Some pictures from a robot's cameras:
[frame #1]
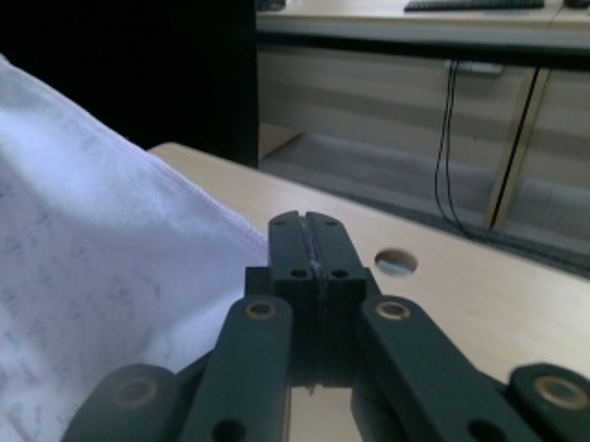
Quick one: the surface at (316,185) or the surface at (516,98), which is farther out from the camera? surface at (316,185)
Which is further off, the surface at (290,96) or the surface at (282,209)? surface at (290,96)
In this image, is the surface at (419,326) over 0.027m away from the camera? Yes
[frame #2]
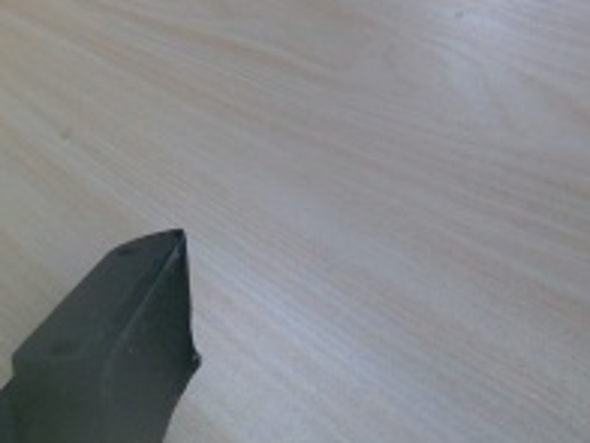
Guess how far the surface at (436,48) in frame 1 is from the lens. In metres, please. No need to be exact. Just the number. 1.0
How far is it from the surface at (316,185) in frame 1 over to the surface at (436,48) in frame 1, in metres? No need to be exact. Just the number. 1.0
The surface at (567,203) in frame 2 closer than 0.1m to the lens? No
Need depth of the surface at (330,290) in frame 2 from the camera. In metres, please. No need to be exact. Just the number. 0.2
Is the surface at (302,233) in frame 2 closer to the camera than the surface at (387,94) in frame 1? Yes
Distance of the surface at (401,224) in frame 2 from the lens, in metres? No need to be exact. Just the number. 0.2
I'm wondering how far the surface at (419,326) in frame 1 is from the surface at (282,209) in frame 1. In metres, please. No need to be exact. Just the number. 0.5
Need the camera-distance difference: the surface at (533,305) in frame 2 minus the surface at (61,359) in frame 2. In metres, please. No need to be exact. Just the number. 0.1
